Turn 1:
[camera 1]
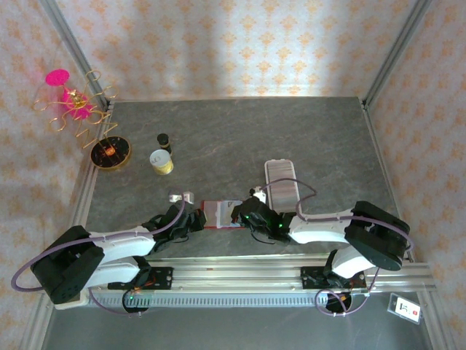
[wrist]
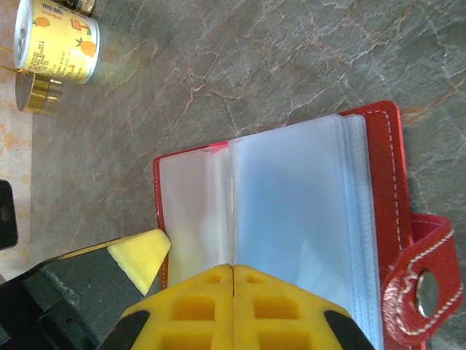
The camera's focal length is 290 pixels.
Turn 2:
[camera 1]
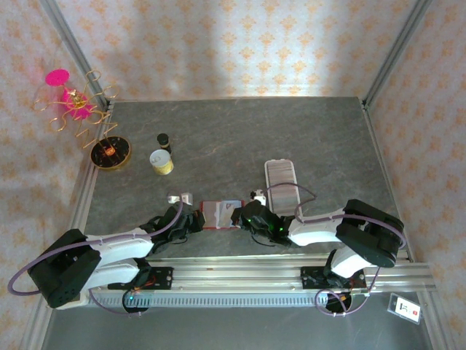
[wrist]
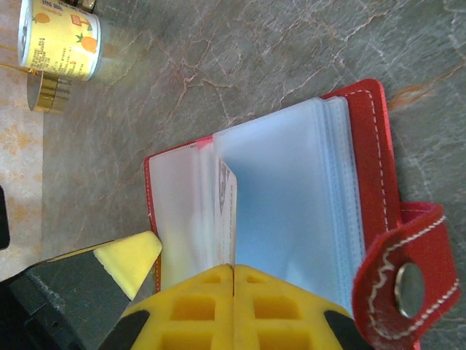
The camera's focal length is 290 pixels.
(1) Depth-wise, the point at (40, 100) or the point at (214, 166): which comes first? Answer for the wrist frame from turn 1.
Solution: The point at (214, 166).
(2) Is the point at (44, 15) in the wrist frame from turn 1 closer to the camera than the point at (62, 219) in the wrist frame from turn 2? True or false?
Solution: True.
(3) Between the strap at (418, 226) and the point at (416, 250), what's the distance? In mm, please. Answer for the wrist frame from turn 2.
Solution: 6 millimeters.
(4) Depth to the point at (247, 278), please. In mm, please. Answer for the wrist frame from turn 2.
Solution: 81 millimeters.
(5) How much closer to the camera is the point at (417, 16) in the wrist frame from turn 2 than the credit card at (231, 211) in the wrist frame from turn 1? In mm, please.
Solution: 63 millimeters.
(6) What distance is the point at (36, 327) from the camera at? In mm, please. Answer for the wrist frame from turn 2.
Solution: 150 millimeters.
